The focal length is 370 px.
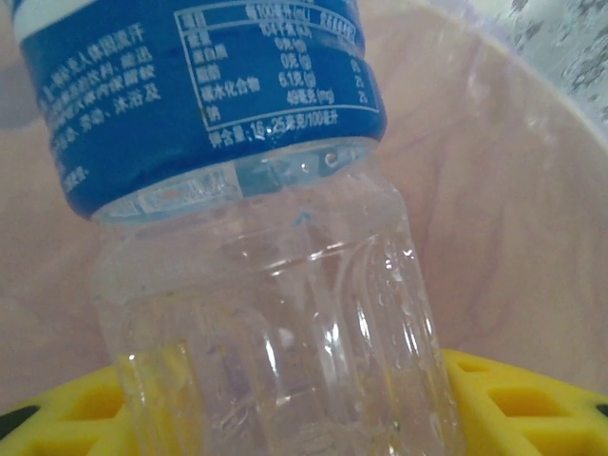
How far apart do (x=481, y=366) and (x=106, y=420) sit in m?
0.071

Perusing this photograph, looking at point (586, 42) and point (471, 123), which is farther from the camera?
point (586, 42)

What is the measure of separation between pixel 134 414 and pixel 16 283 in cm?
17.5

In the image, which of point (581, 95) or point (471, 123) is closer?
point (471, 123)

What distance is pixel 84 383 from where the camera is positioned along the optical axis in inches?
2.84

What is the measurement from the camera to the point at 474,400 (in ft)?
0.207

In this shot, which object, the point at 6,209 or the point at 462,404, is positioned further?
the point at 6,209

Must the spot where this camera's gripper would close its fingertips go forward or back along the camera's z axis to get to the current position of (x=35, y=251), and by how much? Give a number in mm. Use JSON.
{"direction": "forward", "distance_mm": 100}

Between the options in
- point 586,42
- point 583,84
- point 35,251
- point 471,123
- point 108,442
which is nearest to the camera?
point 108,442

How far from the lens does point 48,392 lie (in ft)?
0.227

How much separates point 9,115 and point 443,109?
18.0 cm

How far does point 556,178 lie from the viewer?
14.0 centimetres

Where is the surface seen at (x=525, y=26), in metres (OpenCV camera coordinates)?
(0.147, -0.137, 0.249)

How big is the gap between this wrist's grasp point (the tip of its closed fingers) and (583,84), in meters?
0.359

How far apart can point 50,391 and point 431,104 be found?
0.164 meters

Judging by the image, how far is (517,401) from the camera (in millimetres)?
68

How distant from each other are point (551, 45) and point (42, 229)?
0.351 metres

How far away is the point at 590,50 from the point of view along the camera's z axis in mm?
282

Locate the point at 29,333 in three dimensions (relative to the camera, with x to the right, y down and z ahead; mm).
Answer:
(-152, 58, 201)

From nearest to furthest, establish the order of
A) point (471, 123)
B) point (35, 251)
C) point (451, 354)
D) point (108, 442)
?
point (108, 442) < point (451, 354) < point (471, 123) < point (35, 251)

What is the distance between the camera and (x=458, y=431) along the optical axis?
0.066 m

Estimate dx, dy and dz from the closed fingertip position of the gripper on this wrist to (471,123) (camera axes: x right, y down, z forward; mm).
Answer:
(67, -79, 63)

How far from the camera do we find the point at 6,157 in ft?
0.517

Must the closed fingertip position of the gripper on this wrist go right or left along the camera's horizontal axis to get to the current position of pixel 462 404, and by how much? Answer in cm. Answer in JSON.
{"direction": "right", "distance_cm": 2.6}

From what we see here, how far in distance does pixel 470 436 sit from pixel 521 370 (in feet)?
0.068

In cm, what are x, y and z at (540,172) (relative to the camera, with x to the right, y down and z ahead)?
(9.0, -2.2, 14.4)

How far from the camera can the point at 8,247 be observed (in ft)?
0.581
